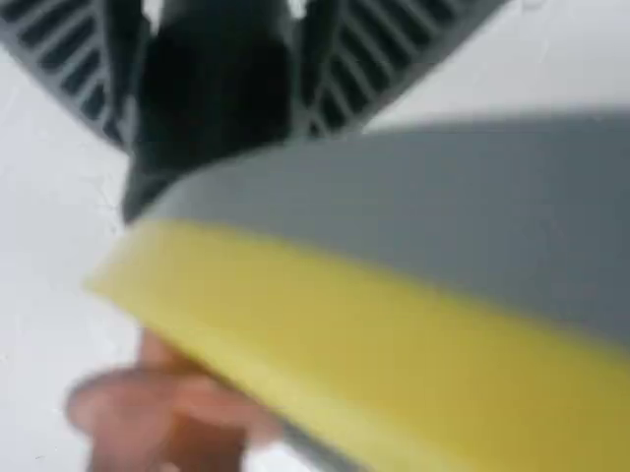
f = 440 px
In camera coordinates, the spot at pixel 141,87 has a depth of 6 cm.
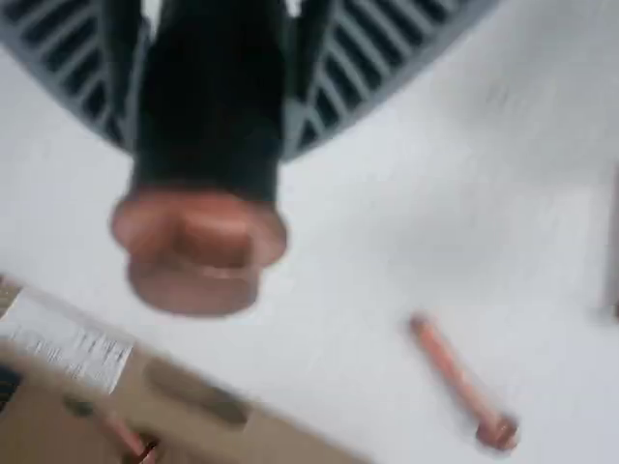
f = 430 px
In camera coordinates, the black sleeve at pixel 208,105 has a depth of 10 cm.
